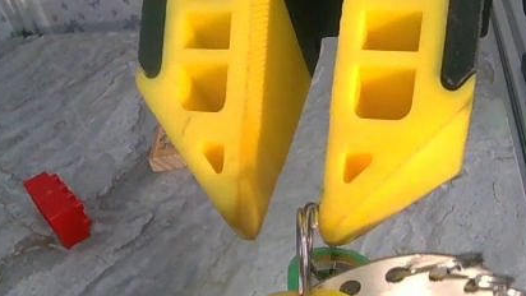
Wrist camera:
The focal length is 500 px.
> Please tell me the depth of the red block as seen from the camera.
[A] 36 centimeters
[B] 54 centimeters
A
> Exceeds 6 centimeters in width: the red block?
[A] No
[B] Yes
A
